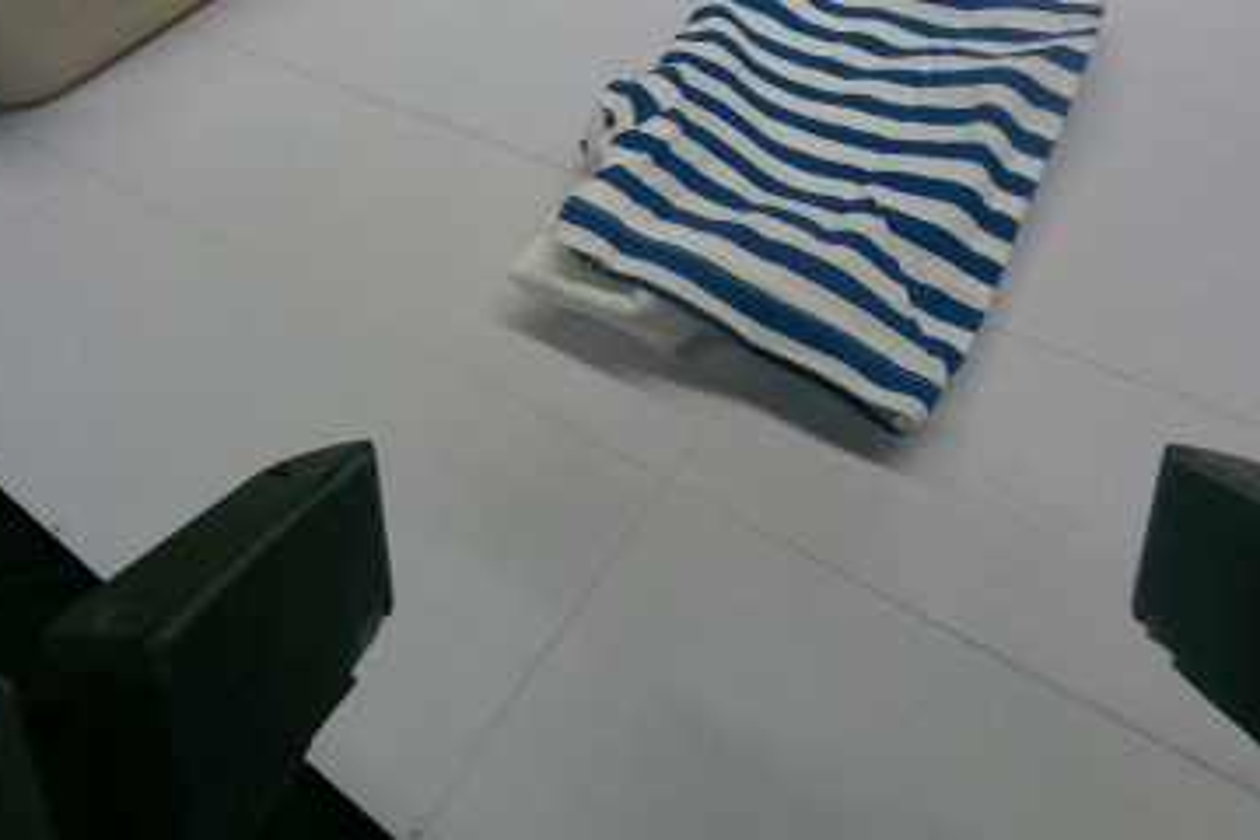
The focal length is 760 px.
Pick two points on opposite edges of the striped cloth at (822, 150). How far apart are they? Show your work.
Actual size ≈ 13.5 cm
Edge pixels: (642, 77), (1015, 228)
Size in pixels = √((1015 − 642)² + (228 − 77)²) = 402 px
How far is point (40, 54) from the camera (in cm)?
34.2
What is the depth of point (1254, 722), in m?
0.08
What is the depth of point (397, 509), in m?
0.22
